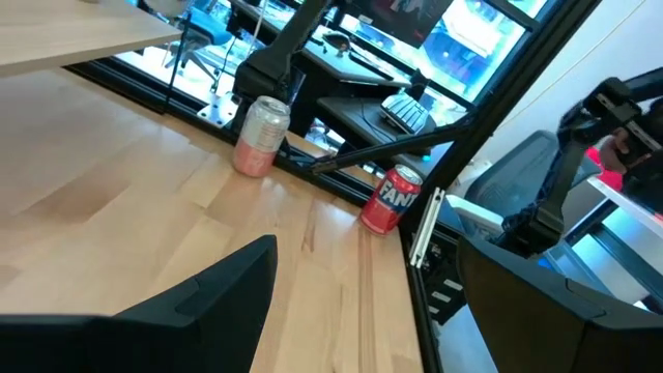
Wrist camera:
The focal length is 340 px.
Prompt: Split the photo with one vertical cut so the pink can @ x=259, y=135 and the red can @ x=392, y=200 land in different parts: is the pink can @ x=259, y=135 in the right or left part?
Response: Left

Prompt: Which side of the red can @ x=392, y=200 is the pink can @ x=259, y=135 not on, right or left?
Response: Right

